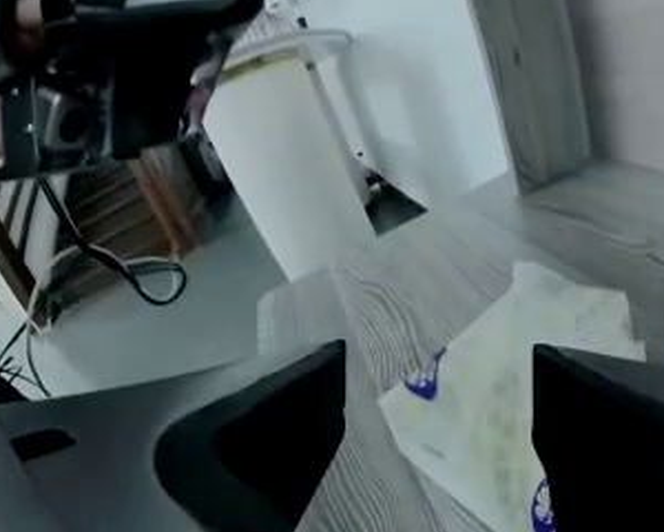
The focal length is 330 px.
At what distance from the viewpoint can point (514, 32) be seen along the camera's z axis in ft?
0.813

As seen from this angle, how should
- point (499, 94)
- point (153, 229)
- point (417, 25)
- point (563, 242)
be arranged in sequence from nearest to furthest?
point (563, 242)
point (499, 94)
point (417, 25)
point (153, 229)

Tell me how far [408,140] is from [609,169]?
786mm

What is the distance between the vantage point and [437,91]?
662mm

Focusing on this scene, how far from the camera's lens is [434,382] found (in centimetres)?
21.2

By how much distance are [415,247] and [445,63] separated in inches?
17.80

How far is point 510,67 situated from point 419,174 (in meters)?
0.819

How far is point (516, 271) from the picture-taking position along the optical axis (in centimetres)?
24.9

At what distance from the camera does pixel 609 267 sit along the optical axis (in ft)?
0.662

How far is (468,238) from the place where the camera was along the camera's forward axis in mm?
325

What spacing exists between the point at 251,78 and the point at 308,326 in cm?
58.0

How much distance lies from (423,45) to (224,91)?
1.468 feet

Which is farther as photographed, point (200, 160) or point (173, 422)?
point (200, 160)

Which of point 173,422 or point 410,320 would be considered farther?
point 410,320

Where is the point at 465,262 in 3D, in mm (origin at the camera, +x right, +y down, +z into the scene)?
(122, 0, 295)

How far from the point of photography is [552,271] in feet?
0.752

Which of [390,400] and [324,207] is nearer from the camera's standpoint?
[390,400]

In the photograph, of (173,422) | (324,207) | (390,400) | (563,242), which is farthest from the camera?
(324,207)

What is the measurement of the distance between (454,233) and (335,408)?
286 millimetres

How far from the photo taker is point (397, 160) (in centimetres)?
124.4

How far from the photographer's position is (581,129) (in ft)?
0.999

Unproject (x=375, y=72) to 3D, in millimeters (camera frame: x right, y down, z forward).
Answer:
(116, -636, 989)

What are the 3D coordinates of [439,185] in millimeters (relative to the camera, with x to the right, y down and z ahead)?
(315, -238, 944)
